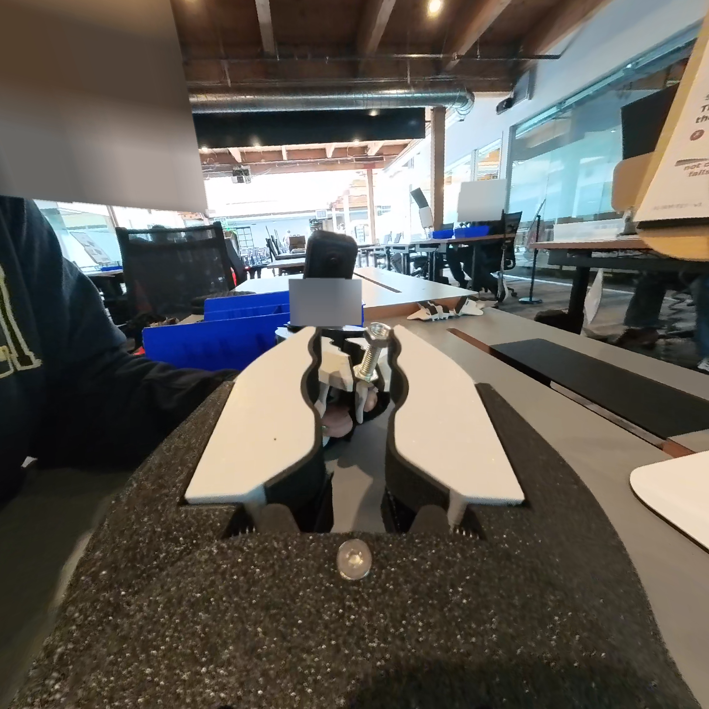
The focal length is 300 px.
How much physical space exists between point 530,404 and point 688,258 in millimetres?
170

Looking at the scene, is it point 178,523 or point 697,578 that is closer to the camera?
point 178,523

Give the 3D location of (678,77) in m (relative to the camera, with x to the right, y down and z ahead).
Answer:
(3.310, -2.835, 3.042)

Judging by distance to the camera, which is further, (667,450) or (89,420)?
(89,420)

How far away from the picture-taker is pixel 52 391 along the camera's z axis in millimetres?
269

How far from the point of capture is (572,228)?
175.8cm

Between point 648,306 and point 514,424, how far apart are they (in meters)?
2.447

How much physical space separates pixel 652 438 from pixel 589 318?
2531 mm

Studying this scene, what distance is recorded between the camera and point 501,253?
329.8cm

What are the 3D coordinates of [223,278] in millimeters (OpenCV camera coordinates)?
(-633, -366, 1442)

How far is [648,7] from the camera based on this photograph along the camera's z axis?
2.914m

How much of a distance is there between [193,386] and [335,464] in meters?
0.156

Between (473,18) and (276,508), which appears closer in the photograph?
(276,508)

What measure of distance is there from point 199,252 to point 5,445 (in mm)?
1382

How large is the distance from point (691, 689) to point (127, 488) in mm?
218

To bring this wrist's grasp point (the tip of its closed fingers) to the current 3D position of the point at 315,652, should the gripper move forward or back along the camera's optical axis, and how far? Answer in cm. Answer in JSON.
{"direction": "back", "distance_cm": 10.3}

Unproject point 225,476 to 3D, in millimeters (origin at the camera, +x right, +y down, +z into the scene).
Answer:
(-28, 27, 65)

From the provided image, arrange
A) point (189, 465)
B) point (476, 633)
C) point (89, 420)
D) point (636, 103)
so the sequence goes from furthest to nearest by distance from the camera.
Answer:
point (636, 103)
point (89, 420)
point (189, 465)
point (476, 633)

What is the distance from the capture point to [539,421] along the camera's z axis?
0.291 meters

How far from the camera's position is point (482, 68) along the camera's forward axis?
436.6cm

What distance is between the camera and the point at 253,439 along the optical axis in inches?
2.90

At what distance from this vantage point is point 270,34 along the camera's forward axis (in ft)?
10.748

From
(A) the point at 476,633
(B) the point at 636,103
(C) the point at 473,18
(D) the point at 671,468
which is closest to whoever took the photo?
(A) the point at 476,633

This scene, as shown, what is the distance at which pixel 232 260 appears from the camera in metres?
2.595

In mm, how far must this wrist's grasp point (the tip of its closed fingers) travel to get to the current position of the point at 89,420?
285

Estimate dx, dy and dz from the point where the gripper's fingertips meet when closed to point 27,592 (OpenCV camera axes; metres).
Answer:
(-0.196, 0.153, 0.036)

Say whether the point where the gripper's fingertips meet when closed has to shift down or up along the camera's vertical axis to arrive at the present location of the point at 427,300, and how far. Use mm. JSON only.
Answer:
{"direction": "up", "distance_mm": 121}
